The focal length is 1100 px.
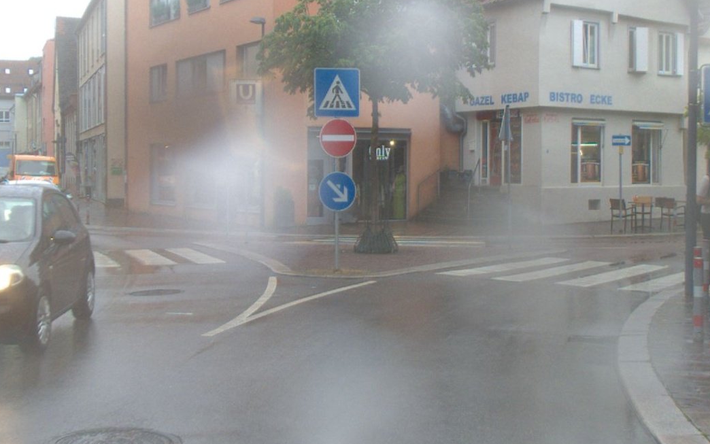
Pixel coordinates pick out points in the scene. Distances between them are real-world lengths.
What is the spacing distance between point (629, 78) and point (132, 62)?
20523mm

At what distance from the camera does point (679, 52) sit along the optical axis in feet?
121

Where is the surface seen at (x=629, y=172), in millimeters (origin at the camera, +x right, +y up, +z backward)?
(8933, 1542, -35912)

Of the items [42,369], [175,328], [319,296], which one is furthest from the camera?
[319,296]

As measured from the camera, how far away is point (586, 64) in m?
34.2

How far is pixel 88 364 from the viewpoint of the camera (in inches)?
369

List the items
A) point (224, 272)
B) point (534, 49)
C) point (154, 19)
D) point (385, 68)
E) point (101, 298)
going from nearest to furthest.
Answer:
point (101, 298) → point (224, 272) → point (385, 68) → point (534, 49) → point (154, 19)

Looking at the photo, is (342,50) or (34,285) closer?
(34,285)

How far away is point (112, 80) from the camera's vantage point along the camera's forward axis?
49.6 m

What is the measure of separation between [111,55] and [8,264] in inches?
1628

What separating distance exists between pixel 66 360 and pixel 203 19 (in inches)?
1169

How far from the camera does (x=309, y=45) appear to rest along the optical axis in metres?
21.3

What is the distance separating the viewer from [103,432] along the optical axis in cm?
683

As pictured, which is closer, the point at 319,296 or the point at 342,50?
the point at 319,296

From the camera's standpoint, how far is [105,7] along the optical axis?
173ft

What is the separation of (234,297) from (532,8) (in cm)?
2136

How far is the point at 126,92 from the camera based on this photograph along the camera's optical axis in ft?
163

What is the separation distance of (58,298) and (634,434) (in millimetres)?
28465

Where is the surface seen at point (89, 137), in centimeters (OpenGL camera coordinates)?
(-1486, 451, -6099)

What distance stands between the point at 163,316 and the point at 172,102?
2937 centimetres

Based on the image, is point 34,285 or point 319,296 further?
point 319,296

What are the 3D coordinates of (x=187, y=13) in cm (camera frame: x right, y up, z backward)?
(-610, 720, -3957)

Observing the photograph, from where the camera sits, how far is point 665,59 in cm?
3674
